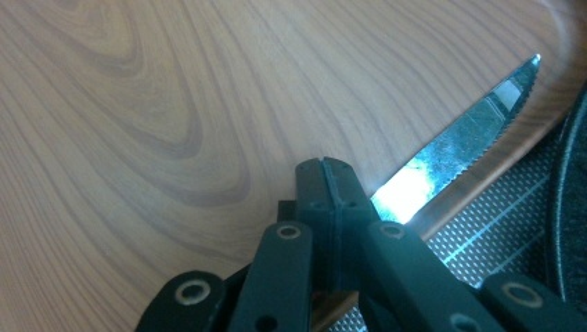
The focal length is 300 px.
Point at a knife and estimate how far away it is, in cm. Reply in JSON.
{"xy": [445, 158], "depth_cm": 10.8}
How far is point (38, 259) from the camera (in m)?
0.124
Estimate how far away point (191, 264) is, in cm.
11.5
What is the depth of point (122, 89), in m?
0.127
